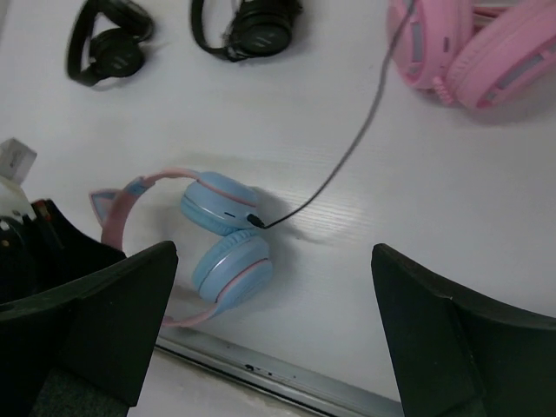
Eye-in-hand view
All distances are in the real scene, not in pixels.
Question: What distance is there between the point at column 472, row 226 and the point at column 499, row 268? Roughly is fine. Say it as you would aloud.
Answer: four centimetres

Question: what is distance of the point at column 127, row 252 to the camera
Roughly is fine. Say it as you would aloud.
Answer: forty-eight centimetres

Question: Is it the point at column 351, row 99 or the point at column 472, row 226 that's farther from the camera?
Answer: the point at column 351, row 99

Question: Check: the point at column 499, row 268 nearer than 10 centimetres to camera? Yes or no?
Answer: no

